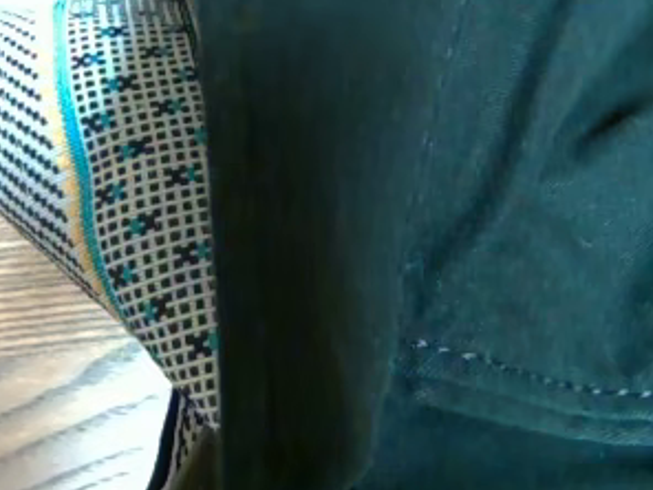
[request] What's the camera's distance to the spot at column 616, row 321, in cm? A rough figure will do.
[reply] 25
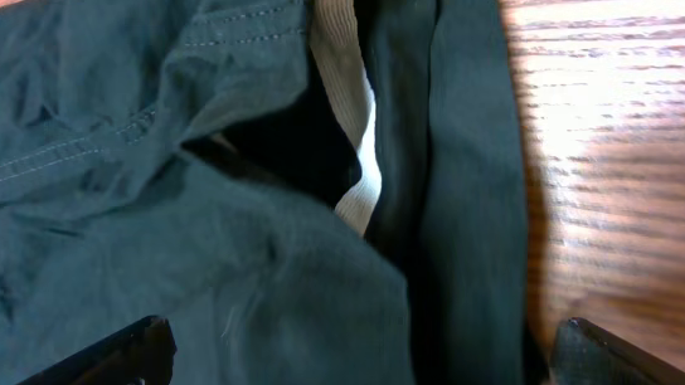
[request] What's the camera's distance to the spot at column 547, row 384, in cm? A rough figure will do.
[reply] 12
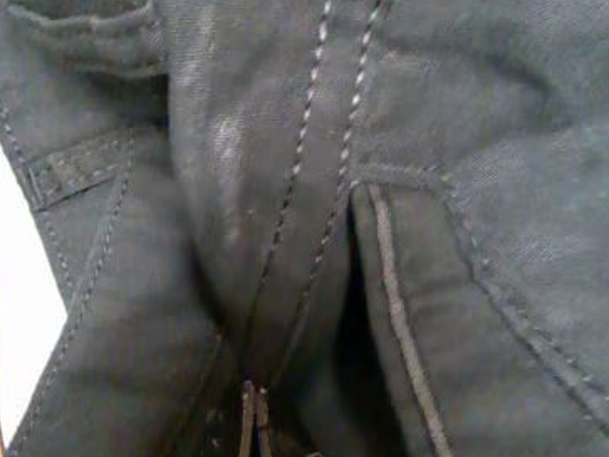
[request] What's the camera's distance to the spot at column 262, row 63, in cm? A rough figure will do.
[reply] 11
